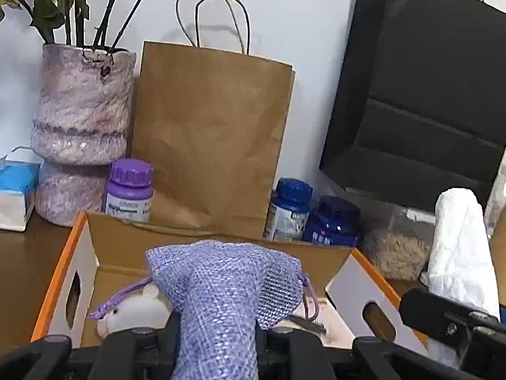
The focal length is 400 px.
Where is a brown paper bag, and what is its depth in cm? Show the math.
Location: (211, 111)
Endpoints: (136, 100), (285, 121)
Size in the image = √((285 - 136)² + (121 - 100)²) = 150 px
True size ≈ 20.5 cm
Depth = focal length · true size / size in the image = 400 · 20.5 / 150 = 54.7 cm
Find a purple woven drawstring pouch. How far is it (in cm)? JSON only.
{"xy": [222, 290], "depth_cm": 11.9}
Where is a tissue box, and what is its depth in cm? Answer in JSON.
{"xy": [3, 203], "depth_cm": 45.8}
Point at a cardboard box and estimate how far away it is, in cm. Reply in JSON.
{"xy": [101, 258], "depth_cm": 43.7}
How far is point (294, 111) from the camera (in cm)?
58.2
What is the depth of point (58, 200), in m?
0.504
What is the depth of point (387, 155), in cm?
49.1
